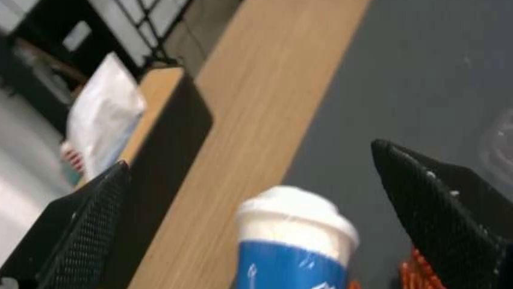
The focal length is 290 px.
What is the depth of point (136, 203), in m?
0.357
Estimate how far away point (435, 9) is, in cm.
30.6
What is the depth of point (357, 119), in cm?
30.0
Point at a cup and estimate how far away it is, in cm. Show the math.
Position in the image: (297, 244)
Endpoints: (238, 265), (347, 267)
Size in the image = √((347 - 238)² + (267 - 265)²) = 109 px
True size ≈ 7.6 cm
Depth = focal length · true size / size in the image = 290 · 7.6 / 109 = 20.2 cm
